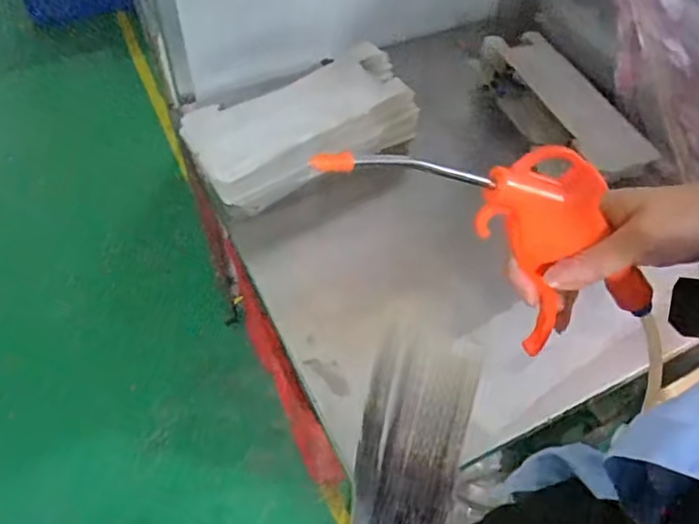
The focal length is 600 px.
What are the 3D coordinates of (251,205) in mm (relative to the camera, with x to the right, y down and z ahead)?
(-134, -78, 819)

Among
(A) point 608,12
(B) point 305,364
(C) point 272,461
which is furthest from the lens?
(C) point 272,461

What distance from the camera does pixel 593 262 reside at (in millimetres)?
327

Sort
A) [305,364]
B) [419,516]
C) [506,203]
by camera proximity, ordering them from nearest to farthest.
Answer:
[419,516]
[506,203]
[305,364]

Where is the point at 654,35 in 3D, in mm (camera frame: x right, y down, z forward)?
(449, -334, 878)

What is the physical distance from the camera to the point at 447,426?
29.8 centimetres

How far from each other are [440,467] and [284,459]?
116.3 centimetres

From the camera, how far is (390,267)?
1.016 m

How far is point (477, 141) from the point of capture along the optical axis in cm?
105.6

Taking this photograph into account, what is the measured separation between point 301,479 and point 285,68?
86.6cm

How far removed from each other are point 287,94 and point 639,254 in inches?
24.38

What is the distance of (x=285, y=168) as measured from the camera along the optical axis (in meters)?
0.803

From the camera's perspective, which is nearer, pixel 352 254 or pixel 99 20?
pixel 352 254

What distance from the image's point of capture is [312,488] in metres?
1.309

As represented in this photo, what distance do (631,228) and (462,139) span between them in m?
0.759

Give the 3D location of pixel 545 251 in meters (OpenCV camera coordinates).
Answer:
(0.110, -0.006, 0.335)

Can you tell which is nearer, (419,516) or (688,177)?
(419,516)

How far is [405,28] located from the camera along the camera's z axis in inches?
61.39

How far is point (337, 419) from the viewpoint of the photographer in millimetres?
688

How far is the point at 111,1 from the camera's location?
2.313 metres

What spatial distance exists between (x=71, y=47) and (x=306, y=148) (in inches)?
83.43

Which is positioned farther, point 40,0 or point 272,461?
point 40,0

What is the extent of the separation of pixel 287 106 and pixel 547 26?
54.2 centimetres
